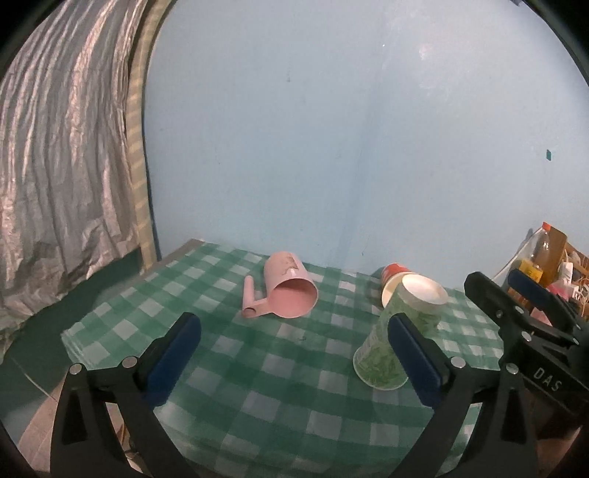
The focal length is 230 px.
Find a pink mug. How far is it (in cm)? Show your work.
Position in the image: (291, 292)
Edges: (279, 316), (280, 251)
Size in the image = √((280 − 279)² + (316 − 251)²) = 65 px
True size ≈ 10.6 cm
Depth = focal length × true size ÷ size in the image = 230 × 10.6 ÷ 65 = 37.5 cm
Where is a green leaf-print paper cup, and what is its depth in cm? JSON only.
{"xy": [418, 296], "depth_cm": 19.5}
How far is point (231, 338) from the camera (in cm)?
27.6
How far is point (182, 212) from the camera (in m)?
0.516
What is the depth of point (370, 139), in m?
0.389
